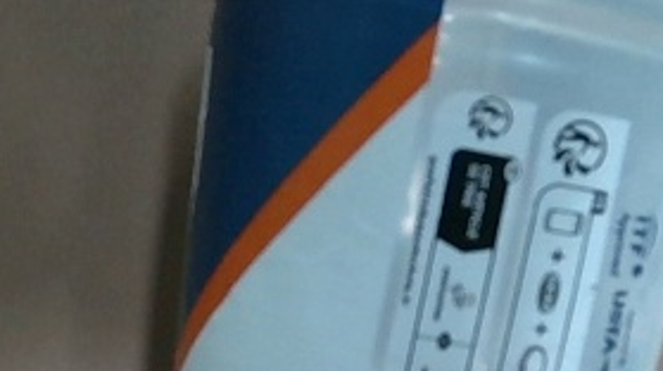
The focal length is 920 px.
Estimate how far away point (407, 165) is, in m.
0.090
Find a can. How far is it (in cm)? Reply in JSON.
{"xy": [474, 79], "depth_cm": 8.9}
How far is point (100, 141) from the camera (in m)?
0.175
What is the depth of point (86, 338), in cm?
17.6
